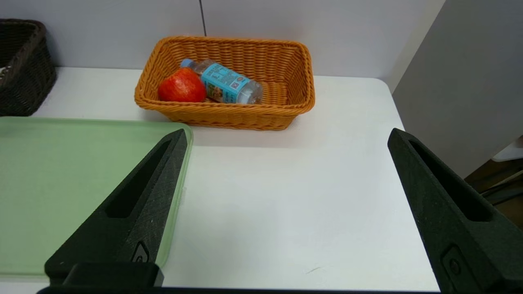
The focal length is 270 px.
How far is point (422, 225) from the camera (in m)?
0.090
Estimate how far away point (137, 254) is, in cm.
7.3
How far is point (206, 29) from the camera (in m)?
0.515
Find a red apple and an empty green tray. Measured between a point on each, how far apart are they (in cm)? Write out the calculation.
Red apple: pixel (181, 86), depth ≈ 43.8 cm
Empty green tray: pixel (49, 184), depth ≈ 41.9 cm
Difference in the image plane ≈ 26.1 cm
Depth difference = 43.8 − 41.9 = 1.9 cm
Total distance = √(difference in the image plane² + depth difference²) = √(26.1² + 1.9²) = 26.2 cm
